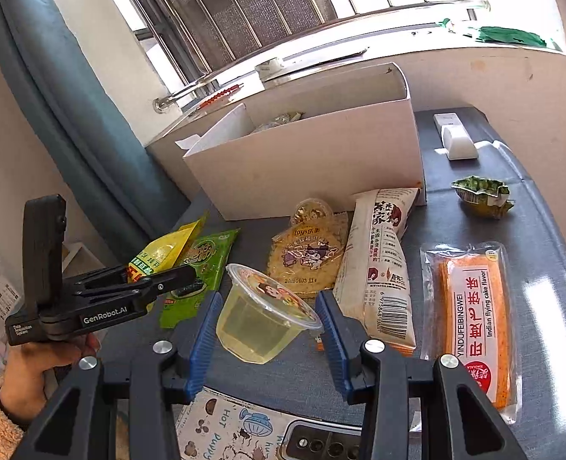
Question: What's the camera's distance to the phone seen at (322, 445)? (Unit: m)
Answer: 0.125 m

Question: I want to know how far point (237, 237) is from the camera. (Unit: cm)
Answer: 35.0 cm

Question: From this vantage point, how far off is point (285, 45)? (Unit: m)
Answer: 0.780 m

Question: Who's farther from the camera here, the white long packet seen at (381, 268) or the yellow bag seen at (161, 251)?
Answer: The yellow bag

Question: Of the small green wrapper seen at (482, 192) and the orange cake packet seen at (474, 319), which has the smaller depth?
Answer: The orange cake packet

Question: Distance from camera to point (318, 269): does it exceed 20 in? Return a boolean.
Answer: False

